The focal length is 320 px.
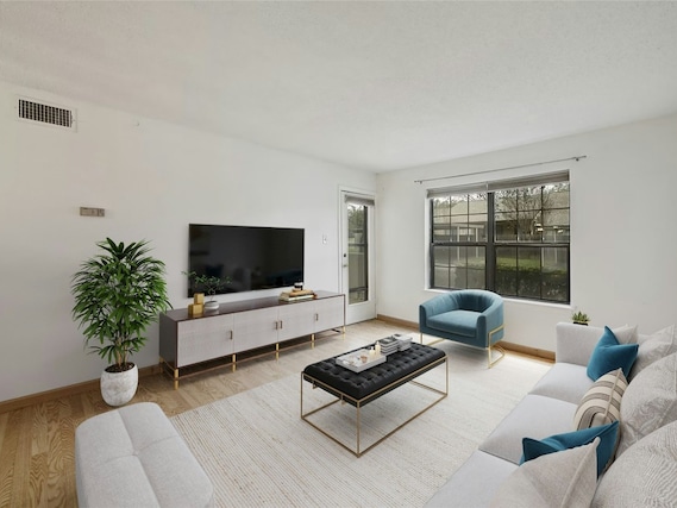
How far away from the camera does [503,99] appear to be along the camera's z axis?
9.27 ft

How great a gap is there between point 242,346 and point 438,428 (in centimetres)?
218

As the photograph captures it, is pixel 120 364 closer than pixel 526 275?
Yes

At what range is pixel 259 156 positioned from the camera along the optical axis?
4.31 meters

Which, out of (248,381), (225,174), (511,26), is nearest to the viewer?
(511,26)

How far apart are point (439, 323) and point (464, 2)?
123 inches

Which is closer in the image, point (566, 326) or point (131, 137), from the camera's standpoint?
point (566, 326)

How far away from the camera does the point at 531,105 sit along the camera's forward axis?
2.94 metres

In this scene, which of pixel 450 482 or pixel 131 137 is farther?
pixel 131 137

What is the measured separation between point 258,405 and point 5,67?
3.32 metres

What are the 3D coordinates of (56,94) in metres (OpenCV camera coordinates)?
(-2.50, -1.42, 2.93)

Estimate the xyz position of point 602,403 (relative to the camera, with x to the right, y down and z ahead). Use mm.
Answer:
(1134, 643, 1342)

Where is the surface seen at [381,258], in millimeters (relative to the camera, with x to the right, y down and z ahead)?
(795, 88, 5842)

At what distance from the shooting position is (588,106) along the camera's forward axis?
2.94 metres

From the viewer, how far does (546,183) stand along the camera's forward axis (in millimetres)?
3912

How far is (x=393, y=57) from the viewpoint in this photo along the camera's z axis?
2241mm

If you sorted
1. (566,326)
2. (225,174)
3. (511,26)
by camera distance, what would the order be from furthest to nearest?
(225,174) > (566,326) > (511,26)

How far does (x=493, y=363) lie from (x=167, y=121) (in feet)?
14.9

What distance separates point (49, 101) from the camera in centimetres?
291

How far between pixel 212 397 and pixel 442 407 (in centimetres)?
206

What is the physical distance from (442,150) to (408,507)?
397cm

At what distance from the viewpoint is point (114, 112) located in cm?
323

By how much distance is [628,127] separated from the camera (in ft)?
10.9
